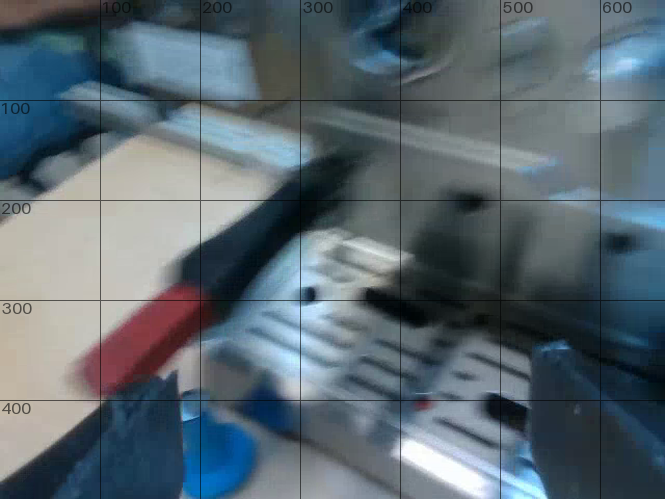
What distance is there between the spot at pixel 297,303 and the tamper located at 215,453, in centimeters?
roughly 10.9 cm
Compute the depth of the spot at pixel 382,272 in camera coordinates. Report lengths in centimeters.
roughly 43.8 cm
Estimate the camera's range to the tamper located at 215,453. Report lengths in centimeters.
roughly 38.3 cm
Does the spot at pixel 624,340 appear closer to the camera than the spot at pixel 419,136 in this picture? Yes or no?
no
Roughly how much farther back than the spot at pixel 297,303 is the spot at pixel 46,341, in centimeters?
roughly 9.1 cm
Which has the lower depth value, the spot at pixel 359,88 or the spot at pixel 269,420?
the spot at pixel 359,88
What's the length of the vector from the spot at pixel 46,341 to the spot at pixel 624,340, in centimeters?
roughly 43.0 cm
